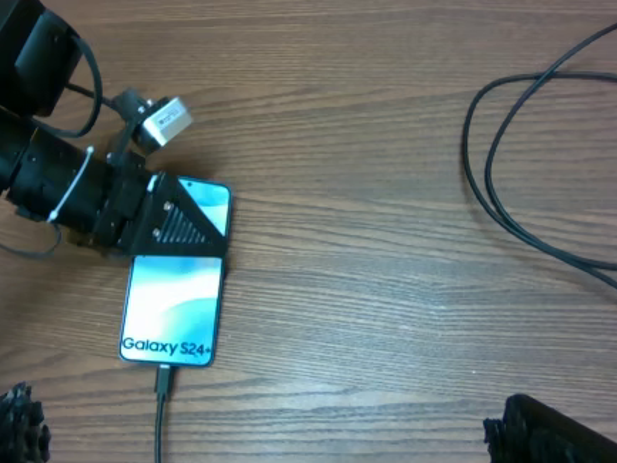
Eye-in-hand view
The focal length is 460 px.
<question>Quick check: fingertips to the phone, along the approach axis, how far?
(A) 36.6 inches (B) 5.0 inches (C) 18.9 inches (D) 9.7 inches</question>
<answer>D</answer>
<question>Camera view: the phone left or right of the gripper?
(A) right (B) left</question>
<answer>B</answer>
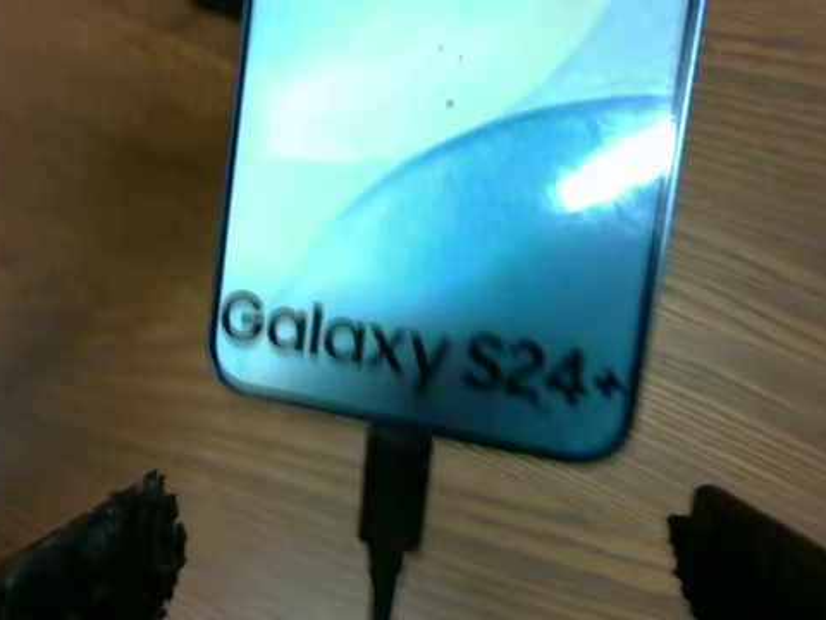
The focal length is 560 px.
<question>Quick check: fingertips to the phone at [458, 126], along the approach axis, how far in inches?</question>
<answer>0.8 inches</answer>
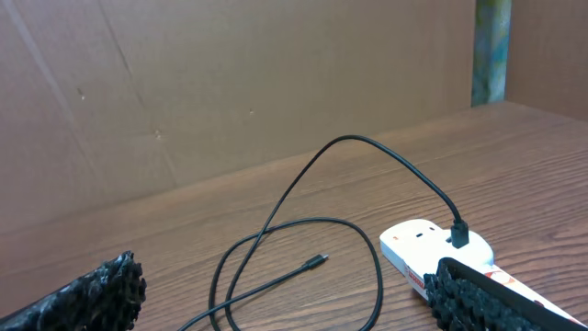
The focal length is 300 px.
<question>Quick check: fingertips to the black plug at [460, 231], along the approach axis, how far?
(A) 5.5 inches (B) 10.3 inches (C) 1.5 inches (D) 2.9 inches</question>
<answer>A</answer>
